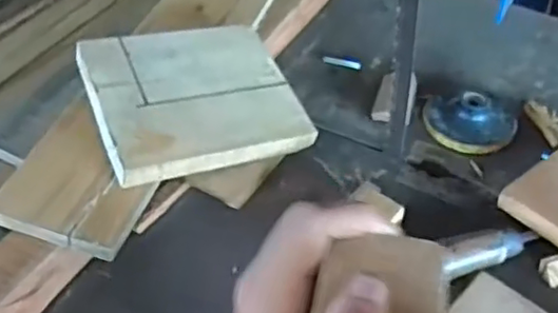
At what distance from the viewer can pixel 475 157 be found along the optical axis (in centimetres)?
63.3

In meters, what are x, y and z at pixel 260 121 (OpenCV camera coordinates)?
(-0.017, -0.032, 0.605)

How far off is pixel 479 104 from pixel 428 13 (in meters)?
0.178

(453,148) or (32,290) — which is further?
(453,148)

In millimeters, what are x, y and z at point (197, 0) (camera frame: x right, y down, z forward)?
(-88, -172, 738)

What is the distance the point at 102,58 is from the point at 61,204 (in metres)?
0.137

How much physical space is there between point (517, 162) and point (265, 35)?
0.303 meters

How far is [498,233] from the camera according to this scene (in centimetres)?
54.0

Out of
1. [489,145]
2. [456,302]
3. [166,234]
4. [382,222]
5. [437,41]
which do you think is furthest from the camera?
[437,41]

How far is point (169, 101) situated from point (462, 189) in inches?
10.82

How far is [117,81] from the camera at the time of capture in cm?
58.5

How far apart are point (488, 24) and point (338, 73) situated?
0.208 m

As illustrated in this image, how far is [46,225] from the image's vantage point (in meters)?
0.530

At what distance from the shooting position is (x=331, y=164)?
2.061 ft

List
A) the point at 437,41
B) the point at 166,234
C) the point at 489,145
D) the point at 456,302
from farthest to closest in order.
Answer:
the point at 437,41, the point at 489,145, the point at 166,234, the point at 456,302

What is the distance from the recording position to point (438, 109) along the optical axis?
0.666m

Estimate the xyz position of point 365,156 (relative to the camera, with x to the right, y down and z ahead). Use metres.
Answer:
(0.083, 0.000, 0.637)

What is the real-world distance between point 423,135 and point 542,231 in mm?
158

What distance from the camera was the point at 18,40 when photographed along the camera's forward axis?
151.1cm

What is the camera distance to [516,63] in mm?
733

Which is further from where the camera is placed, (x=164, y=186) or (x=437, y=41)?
(x=437, y=41)

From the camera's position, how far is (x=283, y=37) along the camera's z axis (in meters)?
0.747

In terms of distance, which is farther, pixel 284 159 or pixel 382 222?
pixel 284 159
